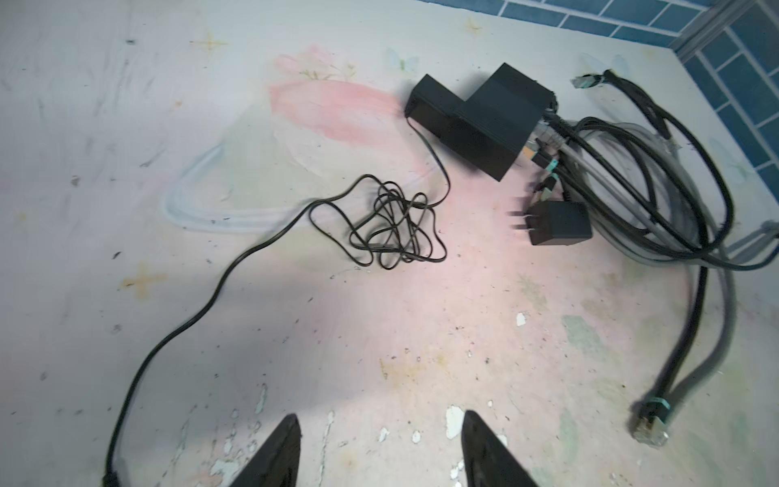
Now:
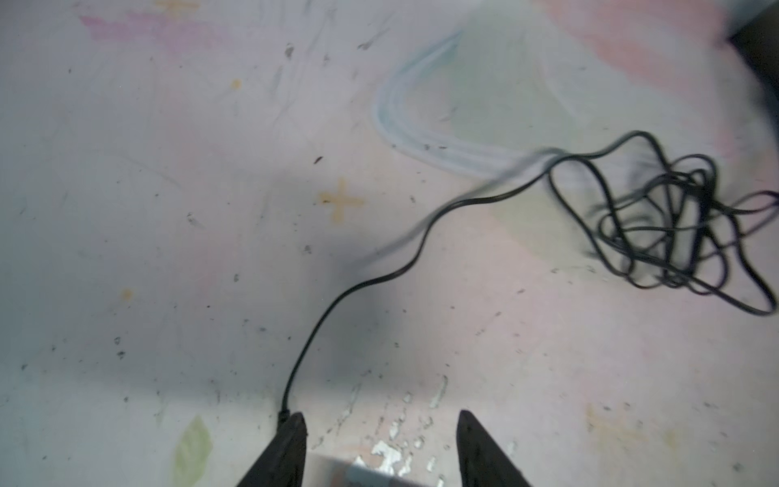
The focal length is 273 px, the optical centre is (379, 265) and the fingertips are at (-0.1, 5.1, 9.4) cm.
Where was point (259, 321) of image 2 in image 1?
[74, 406]
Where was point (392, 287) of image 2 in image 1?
[202, 330]
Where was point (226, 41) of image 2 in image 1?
[8, 184]
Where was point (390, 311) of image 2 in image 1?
[206, 351]
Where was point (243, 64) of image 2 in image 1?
[27, 199]
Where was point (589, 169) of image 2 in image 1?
[333, 207]
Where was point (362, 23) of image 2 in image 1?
[141, 149]
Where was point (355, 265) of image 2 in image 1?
[165, 325]
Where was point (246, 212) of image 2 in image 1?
[47, 317]
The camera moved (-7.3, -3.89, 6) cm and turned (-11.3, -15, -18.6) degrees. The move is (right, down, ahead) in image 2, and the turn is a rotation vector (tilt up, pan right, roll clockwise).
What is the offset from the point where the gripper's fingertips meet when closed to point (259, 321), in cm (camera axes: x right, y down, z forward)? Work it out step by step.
Same point in image 1: (74, 406)
Lens distortion: small, but non-square pixels can throw off triangulation
Estimated depth ≈ 13.8 cm
Right of the camera ≈ -6.0 cm
Down from the camera ≈ 2.6 cm
From the fingertips = (right, down, depth) − fingertips = (-6.0, 2.6, 13.8) − (-0.1, 5.1, 9.4) = (-5.9, -2.5, 4.4) cm
Between the fingers? no
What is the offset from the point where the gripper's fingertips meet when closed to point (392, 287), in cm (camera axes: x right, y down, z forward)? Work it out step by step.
Same point in image 1: (202, 330)
Lens distortion: small
Corrected for the turn = (202, 330) rotated by (11.3, 15, 18.6) degrees = (289, 230)
Parallax in x = 289 − 392 = -103 px
Pixels from centre = 289 − 379 = -90 px
Depth = (focal length × move right − pixels from centre × move ahead) / parallax = (273 × (-7.3) − (-90) × 6) / (-103) = (-1992.9 − (-540)) / (-103) = -1452.9 / (-103) = 14.1 cm
Right of the camera = (x − centre x) × depth / focal length = (392 − 379) × 14.1 / 273 = 0.7 cm
Down from the camera = (y − centre y) × depth / focal length = (287 − 265) × 14.1 / 273 = 1.1 cm
From the fingertips = (right, down, depth) − fingertips = (0.7, 1.1, 14.1) − (-0.1, 5.1, 9.4) = (0.8, -4.0, 4.7) cm
Between the fingers? no
